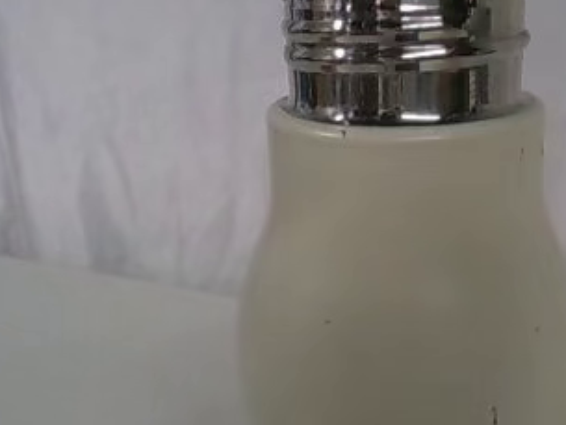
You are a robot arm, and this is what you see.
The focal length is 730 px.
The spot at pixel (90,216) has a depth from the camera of 0.697 m.
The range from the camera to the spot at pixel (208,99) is 0.587 m.
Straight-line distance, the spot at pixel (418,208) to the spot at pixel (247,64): 0.465 m.
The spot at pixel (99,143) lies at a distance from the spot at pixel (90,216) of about 0.073 m.
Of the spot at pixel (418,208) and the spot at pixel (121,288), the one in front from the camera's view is the spot at pixel (418,208).
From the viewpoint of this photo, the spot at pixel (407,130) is 0.109 m away.
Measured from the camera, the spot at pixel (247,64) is 0.560 m away.
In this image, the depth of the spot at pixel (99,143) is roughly 0.663 m.
